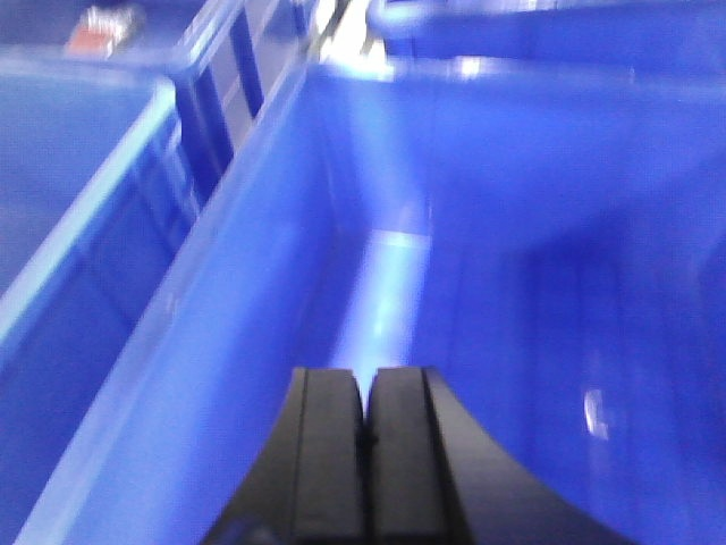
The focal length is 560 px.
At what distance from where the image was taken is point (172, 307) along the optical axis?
274 millimetres

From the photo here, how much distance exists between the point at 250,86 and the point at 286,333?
0.264 meters

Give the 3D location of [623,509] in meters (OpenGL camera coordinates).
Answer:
(0.166, -0.163, -0.361)

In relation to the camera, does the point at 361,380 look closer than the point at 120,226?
No

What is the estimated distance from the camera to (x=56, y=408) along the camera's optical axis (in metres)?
0.324

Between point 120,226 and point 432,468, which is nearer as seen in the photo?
point 432,468

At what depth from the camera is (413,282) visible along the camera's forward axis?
0.492m

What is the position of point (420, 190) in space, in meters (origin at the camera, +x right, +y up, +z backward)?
(0.049, 0.054, -0.479)

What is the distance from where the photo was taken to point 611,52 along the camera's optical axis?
49.5 centimetres

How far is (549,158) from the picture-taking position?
0.429 m

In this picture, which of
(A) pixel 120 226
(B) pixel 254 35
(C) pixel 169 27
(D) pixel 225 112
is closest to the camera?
(A) pixel 120 226

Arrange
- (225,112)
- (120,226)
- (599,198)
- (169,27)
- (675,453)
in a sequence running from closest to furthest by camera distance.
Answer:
(120,226), (675,453), (599,198), (225,112), (169,27)

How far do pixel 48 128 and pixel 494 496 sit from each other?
48.7 centimetres

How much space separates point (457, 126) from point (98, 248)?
264 millimetres

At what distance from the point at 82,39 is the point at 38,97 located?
0.395m

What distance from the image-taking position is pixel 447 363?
0.437 metres

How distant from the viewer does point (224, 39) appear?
48.7cm

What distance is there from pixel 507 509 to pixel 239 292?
0.287m

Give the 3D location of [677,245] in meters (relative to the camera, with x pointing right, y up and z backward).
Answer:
(0.255, 0.007, -0.458)

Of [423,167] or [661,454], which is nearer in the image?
[661,454]

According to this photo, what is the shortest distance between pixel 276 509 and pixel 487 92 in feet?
1.223

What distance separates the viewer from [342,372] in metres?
0.107

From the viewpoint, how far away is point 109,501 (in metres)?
0.238
